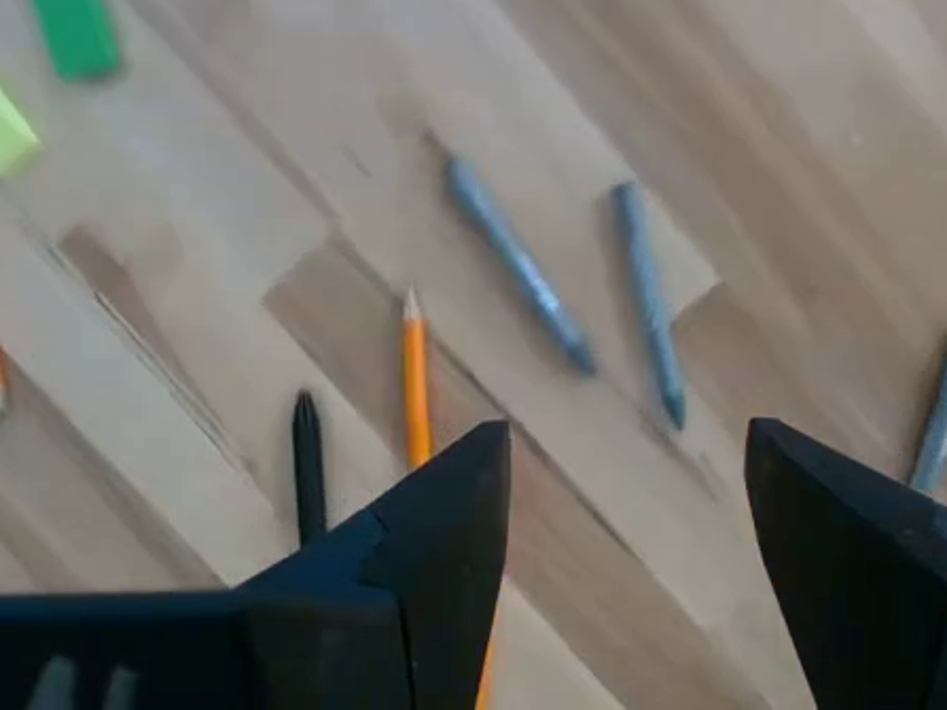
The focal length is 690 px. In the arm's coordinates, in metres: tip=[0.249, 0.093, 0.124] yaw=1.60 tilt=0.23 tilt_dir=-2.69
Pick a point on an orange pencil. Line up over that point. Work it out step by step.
Orange pencil: pixel (416, 329)
Where the gripper would land: (640, 326)
Error right in the picture ≈ -0.079 m
Error up in the picture ≈ -0.002 m
Picture right, in the arm's axes = (cos(yaw), sin(yaw)) = (cos(1.60), sin(1.60)) = (-0.029, 1.000)
Picture up, in the arm's axes = (-sin(yaw), cos(yaw)) = (-1.000, -0.029)
Move = error right × picture right + error up × picture up = -0.079 × (-0.029, 1.000) + (-0.002) × (-1.000, -0.029) = (0.004, -0.079) m
New position = tip + move = (0.249, 0.093) + (0.004, -0.079) = (0.253, 0.014) m
Distance to move = √(0.004² + (-0.079)²) = 0.079 m
Lined up already (within 0.02 m)? 0.079 ≥ 0.02, so no
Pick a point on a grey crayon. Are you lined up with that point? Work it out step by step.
Grey crayon: pixel (462, 181)
Where the gripper would land: (640, 326)
Error right in the picture ≈ -0.063 m
Error up in the picture ≈ 0.050 m
Picture right, in the arm's axes = (cos(yaw), sin(yaw)) = (cos(1.60), sin(1.60)) = (-0.029, 1.000)
Picture up, in the arm's axes = (-sin(yaw), cos(yaw)) = (-1.000, -0.029)
Move = error right × picture right + error up × picture up = -0.063 × (-0.029, 1.000) + 0.050 × (-1.000, -0.029) = (-0.048, -0.064) m
New position = tip + move = (0.249, 0.093) + (-0.048, -0.064) = (0.201, 0.029) m
Distance to move = √((-0.048)² + (-0.064)²) = 0.080 m
Lined up (within 0.02 m)? 0.080 ≥ 0.02, so no
